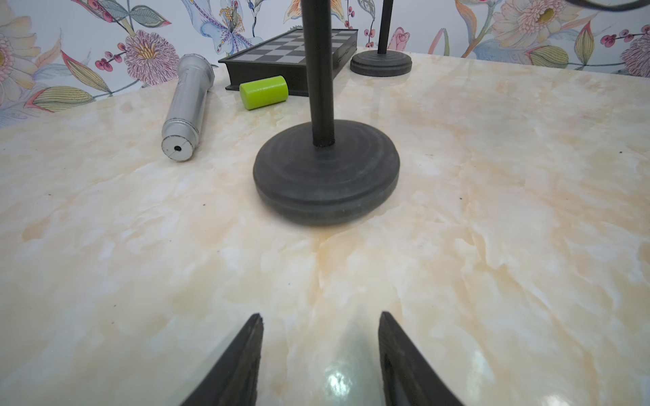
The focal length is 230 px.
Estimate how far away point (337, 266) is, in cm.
13.6
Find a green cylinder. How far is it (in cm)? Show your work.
Location: (264, 92)
Endpoints: (241, 98), (287, 86)
Apparent size = √((287 − 241)² + (98 − 86)²) = 48 px
Real size ≈ 6.3 cm
Depth = focal length × real size ÷ apparent size = 230 × 6.3 ÷ 48 = 30.2 cm
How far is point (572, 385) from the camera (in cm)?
9.4
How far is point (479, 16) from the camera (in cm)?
48.9
